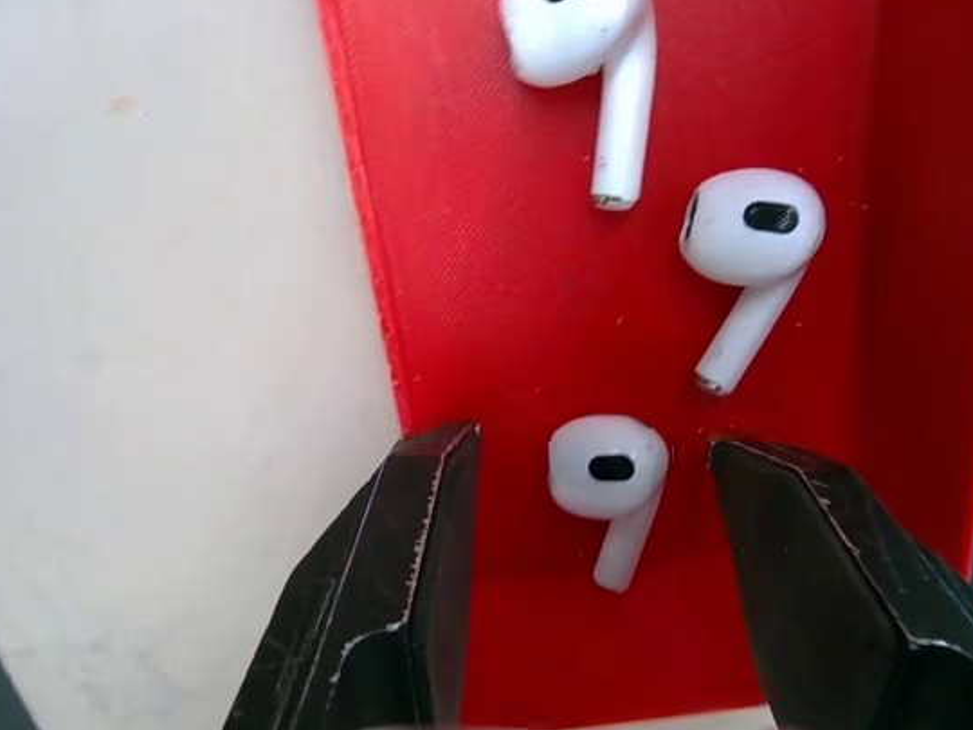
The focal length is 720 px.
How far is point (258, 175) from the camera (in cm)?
9.6
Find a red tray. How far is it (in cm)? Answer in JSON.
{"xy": [539, 309], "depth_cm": 10.1}
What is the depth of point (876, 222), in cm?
9.6
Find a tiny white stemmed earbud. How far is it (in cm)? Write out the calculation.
Pixel: (606, 458)
Endpoints: (550, 487), (654, 511)
Span in pixels = sqrt((654 - 550)^2 + (511 - 487)^2) = 107 px
Actual span ≈ 1.6 cm
Depth = focal length * actual span / span in pixels = 720 * 1.6 / 107 = 10.8 cm
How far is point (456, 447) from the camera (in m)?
0.095
